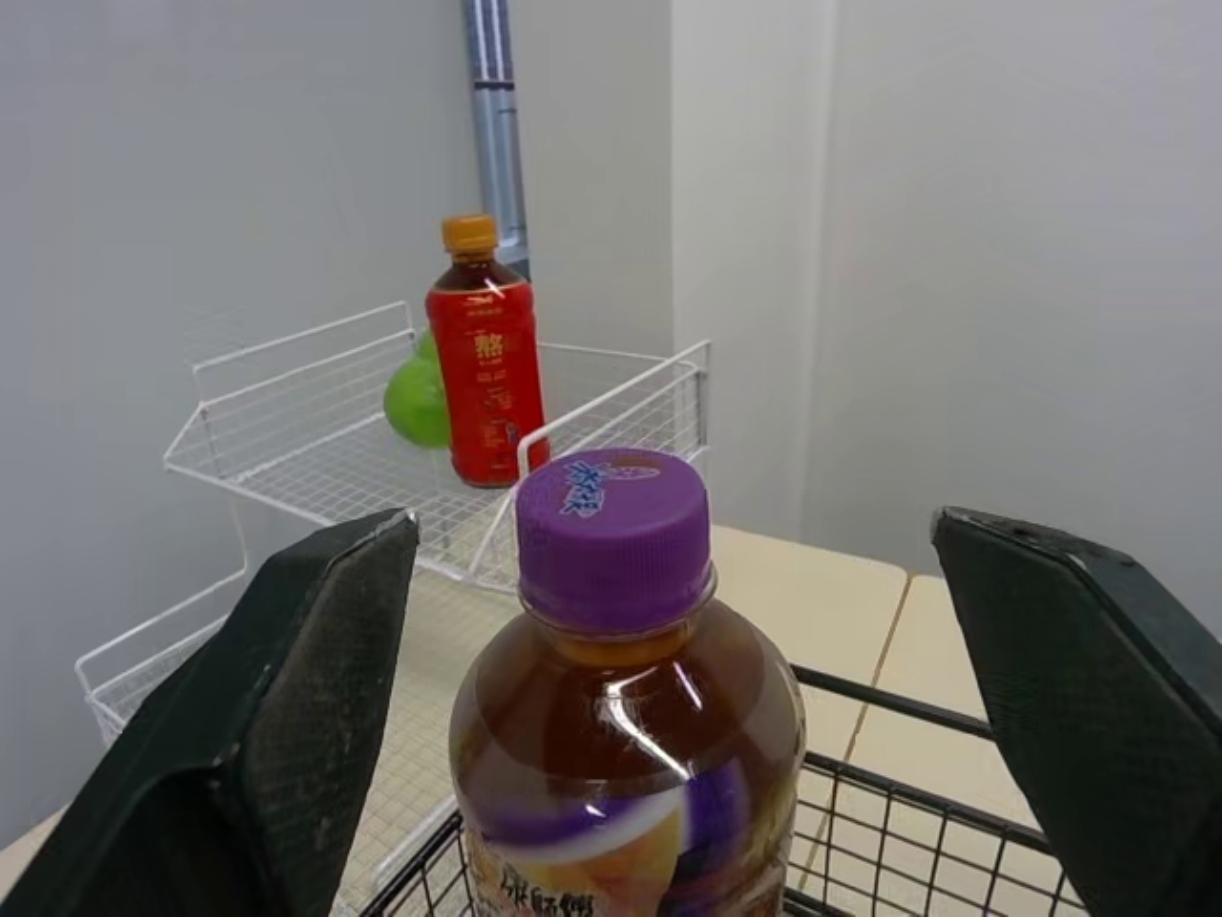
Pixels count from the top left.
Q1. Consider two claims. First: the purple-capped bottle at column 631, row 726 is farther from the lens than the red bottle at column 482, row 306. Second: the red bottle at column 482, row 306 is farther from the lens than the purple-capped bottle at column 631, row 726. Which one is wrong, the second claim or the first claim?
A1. the first claim

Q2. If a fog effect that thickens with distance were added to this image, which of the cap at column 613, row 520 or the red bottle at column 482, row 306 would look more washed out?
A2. the red bottle

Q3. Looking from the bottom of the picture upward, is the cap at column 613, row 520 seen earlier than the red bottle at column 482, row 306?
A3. yes

